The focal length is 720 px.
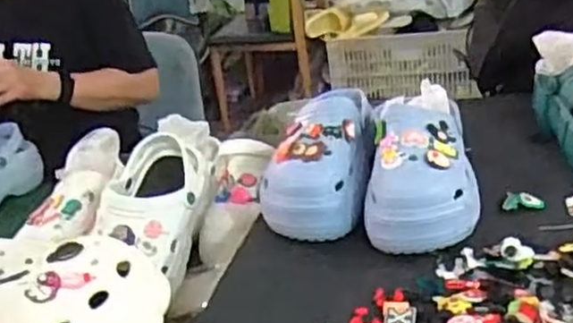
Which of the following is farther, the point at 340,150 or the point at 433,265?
the point at 340,150

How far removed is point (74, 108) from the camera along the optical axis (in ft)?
4.295

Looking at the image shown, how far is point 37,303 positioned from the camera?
0.528 m

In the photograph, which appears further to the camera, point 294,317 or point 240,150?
point 240,150

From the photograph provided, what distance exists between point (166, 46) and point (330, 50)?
1232mm

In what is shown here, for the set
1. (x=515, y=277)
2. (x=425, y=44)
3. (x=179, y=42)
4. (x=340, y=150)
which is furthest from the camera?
(x=425, y=44)

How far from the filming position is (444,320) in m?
0.605

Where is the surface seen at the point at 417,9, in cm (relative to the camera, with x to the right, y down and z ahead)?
(49.1, -57.2, 268.0)

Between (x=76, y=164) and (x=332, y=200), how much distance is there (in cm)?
39.9

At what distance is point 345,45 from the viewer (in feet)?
9.239

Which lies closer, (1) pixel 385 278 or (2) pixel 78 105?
(1) pixel 385 278

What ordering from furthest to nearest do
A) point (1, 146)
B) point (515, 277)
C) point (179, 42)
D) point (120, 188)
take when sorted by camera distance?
point (179, 42), point (1, 146), point (120, 188), point (515, 277)

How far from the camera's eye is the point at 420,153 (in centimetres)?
71.1

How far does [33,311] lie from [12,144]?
0.714 m

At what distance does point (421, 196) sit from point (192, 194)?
0.305 meters

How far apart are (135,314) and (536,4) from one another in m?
0.695

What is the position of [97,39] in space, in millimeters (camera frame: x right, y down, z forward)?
(-348, -224, 1330)

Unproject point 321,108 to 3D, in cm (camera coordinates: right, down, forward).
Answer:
(3.9, -6.0, 80.9)

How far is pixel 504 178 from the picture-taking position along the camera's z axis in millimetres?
1108

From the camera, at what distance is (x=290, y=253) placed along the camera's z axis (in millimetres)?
740

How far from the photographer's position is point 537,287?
0.614 m

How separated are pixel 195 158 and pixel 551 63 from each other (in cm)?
45.9

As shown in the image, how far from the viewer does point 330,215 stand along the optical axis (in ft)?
2.396
